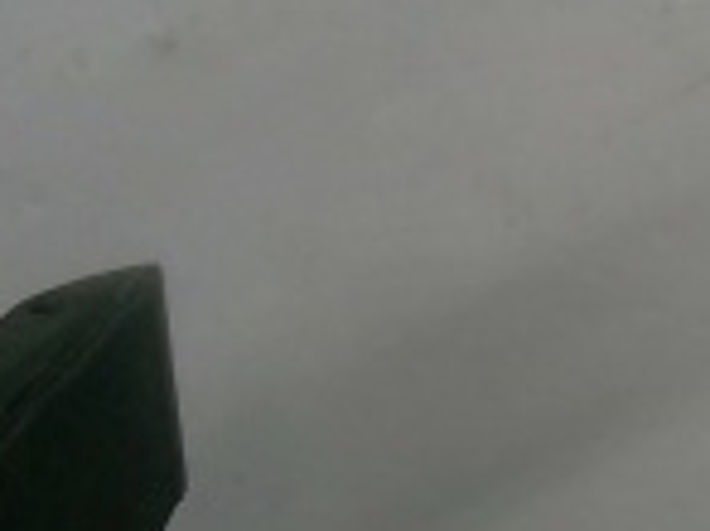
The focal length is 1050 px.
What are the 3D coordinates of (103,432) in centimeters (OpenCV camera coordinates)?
(-1.9, 1.3, 8.6)

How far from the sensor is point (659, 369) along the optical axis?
0.143 m

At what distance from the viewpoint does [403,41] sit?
0.470 feet

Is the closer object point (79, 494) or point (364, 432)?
point (79, 494)

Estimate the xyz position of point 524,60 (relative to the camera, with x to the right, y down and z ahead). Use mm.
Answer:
(24, -28, 143)

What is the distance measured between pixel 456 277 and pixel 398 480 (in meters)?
0.029

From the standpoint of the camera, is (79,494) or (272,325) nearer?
(79,494)

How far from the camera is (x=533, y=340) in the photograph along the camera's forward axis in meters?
0.143

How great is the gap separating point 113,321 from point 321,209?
0.059m

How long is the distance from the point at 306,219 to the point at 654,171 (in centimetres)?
4.8

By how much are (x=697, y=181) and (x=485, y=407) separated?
0.044 m

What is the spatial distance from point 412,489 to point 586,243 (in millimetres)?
41

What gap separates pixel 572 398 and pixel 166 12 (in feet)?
0.248

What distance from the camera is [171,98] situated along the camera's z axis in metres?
0.144

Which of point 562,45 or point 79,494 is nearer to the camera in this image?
point 79,494

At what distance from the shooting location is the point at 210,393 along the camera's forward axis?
0.144 meters

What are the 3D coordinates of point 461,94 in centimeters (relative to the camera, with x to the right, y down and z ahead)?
(1.5, -2.4, 14.3)

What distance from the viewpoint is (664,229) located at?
0.143m

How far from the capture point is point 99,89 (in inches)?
5.67

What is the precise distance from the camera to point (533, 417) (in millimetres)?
143

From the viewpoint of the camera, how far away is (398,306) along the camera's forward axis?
0.470ft
